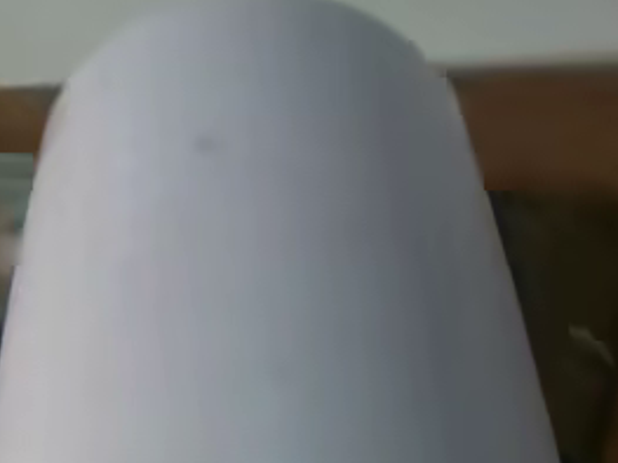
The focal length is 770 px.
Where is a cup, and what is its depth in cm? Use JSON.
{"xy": [271, 285], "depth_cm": 7.2}
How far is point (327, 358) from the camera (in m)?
0.068
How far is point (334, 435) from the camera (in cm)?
6.4
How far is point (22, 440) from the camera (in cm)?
7.2
